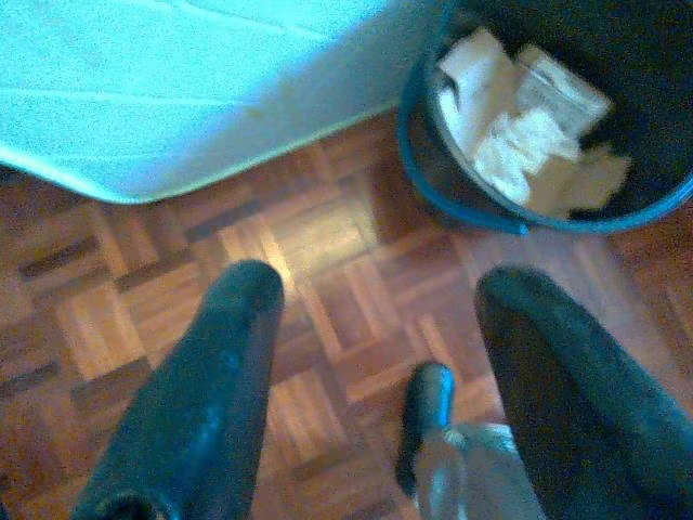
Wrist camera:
<question>depth from camera for the point at (85,322)
Measure in centimeters.</question>
<answer>64.0 centimeters</answer>
<question>Which of the point at (249,222) or the point at (247,40) is the shorter distance from the camera?</question>
<answer>the point at (247,40)</answer>
<question>How long would a straight line from the point at (247,40) to the point at (249,222) be? Measure in centimeters.</question>
<answer>32.0 centimeters</answer>
<question>The point at (209,337) and the point at (83,134): which of them is farther from the lens?</question>
<answer>the point at (83,134)</answer>
<question>Tell me the distance from the camera to the point at (173,79). Measure in centimeters.</question>
<answer>38.3 centimeters</answer>
<question>Please report the distance between the lens and the point at (39,96). Measure in centimeters.</question>
<answer>33.5 centimeters</answer>
<question>dist the point at (83,134) to the point at (39,96)? Measure in centimeters.</question>
<answer>7.0 centimeters</answer>
<question>Could you work out the distance between the point at (209,337) and the point at (85,322)? Measure in centimeters.</question>
<answer>68.2 centimeters</answer>
